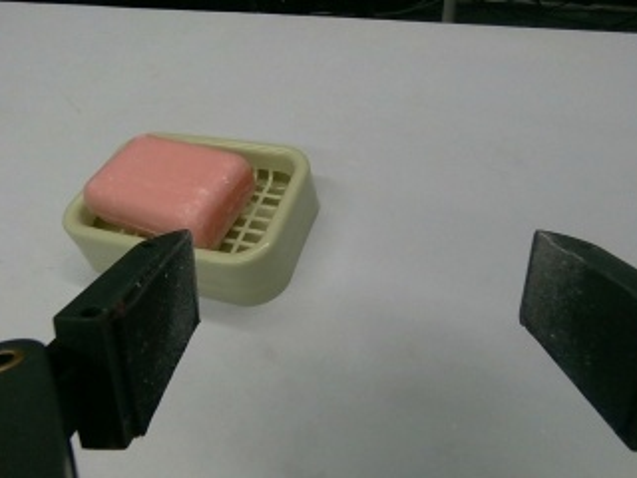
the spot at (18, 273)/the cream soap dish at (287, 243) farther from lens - The spot at (18, 273)
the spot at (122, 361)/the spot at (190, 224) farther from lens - The spot at (190, 224)
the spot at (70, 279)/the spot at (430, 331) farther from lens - The spot at (70, 279)
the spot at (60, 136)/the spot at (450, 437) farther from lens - The spot at (60, 136)
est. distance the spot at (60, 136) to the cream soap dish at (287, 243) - 23 centimetres
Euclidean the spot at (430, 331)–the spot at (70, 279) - 20 centimetres
